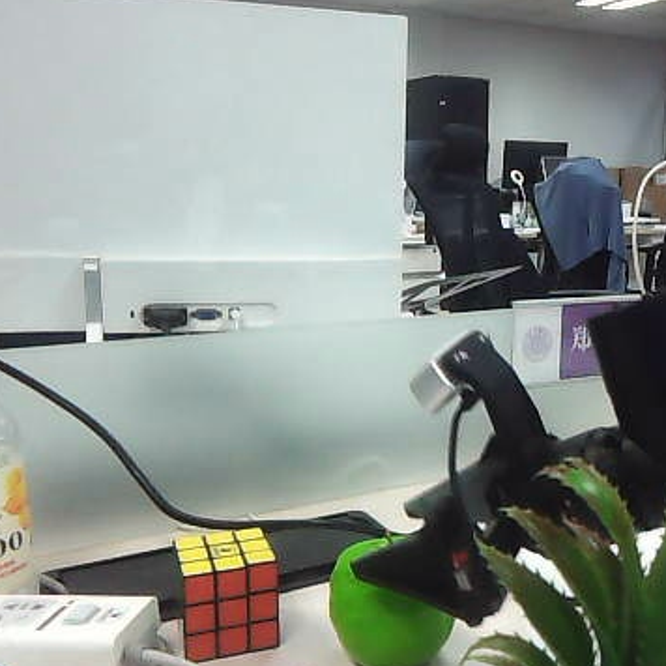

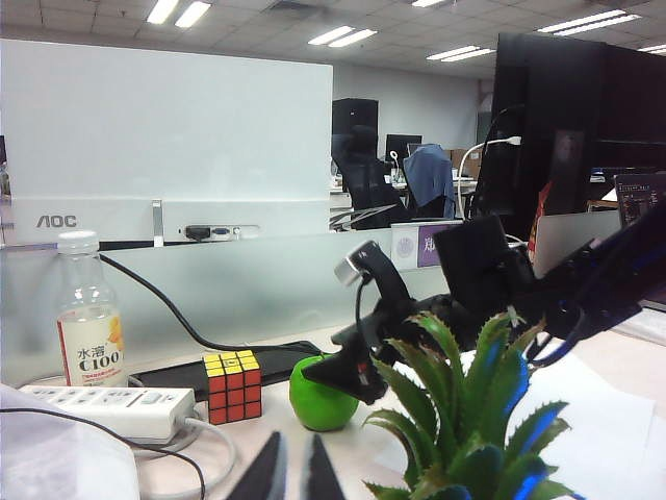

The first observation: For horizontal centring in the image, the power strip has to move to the right.
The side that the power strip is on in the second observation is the left.
